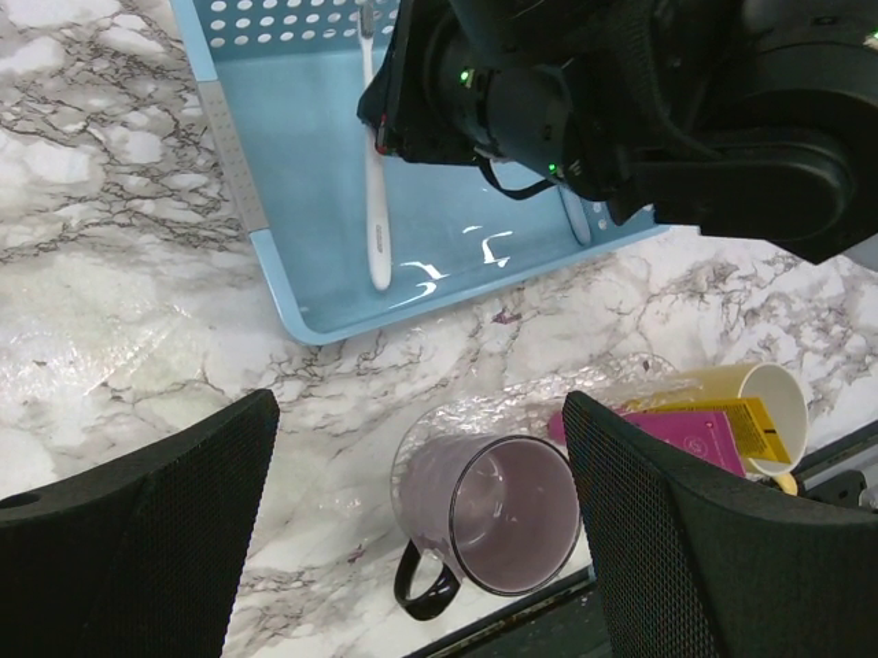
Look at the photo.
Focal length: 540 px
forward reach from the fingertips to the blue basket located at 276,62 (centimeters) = 29.9
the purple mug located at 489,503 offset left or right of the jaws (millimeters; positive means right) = 39
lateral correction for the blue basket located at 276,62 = left
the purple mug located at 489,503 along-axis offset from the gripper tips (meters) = 0.072
